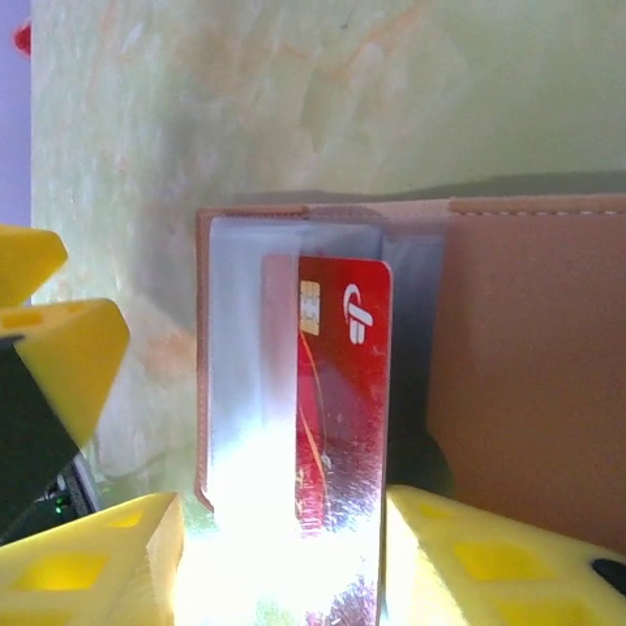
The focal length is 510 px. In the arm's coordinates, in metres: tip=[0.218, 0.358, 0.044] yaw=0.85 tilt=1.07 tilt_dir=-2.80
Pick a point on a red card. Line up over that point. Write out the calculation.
Red card: pixel (344, 377)
Spot straight below the gripper: (357, 492)
Gap right in the image ≈ -0.001 m
Gap up in the image ≈ 0.023 m
Image right, in the arm's axes = (cos(yaw), sin(yaw)) = (cos(0.85), sin(0.85)) = (0.660, 0.751)
Image up, in the arm's axes = (-sin(yaw), cos(yaw)) = (-0.751, 0.660)
Move = gap right × image right + gap up × image up = -0.001 × (0.660, 0.751) + 0.023 × (-0.751, 0.660) = (-0.018, 0.014) m
Target = tip + move = (0.218, 0.358) + (-0.018, 0.014) = (0.200, 0.372) m
Distance to move = √((-0.018)² + 0.014²) = 0.023 m
Lined up to begin with (within 0.02 m)? 0.023 ≥ 0.02, so no
